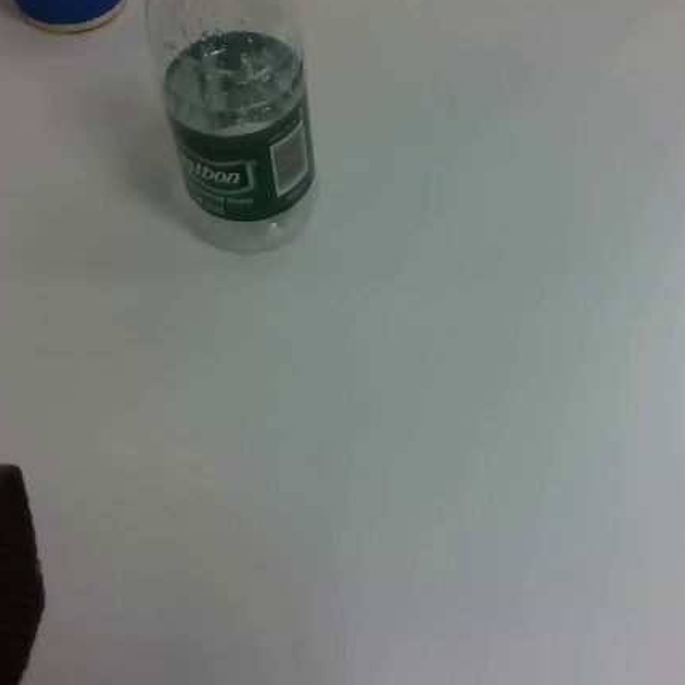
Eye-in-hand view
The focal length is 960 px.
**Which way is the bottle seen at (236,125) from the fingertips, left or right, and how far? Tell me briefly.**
About 7 centimeters to the left, I think.

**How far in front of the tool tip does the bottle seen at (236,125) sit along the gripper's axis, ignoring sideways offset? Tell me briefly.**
28 centimeters from the fingertips.

